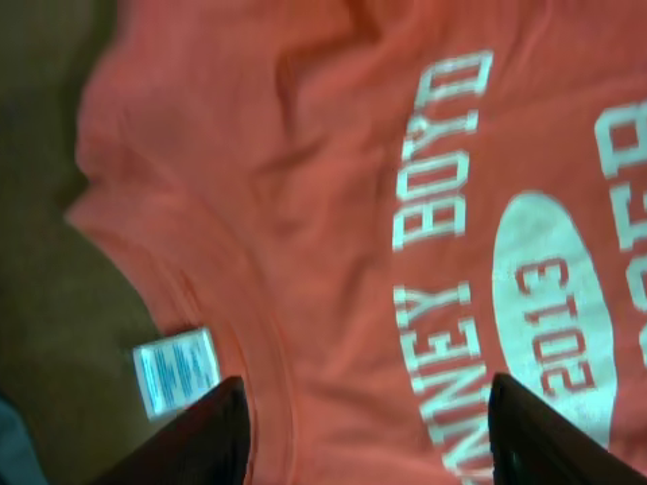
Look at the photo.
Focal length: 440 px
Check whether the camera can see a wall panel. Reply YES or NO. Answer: NO.
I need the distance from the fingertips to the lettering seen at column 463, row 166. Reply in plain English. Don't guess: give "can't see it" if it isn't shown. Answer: Right now, the lettering seen at column 463, row 166 is 16.1cm from the gripper tips.
